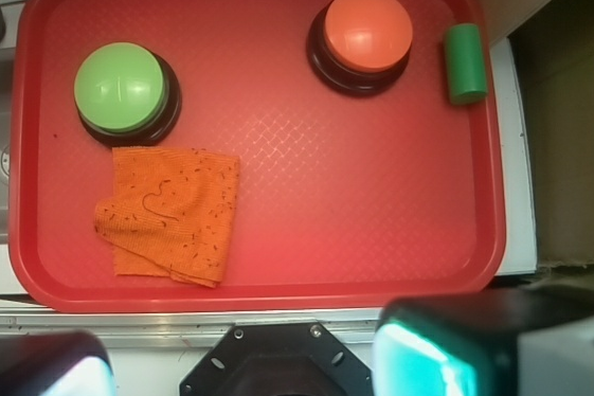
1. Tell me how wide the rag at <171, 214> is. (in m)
0.100 m
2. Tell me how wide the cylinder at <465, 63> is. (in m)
0.031 m
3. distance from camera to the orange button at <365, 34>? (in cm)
25.7 cm
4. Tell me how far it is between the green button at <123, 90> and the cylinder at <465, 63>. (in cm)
27.6 cm
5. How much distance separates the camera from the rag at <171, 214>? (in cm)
26.2 cm
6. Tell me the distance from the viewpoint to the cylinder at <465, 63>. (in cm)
27.5 cm
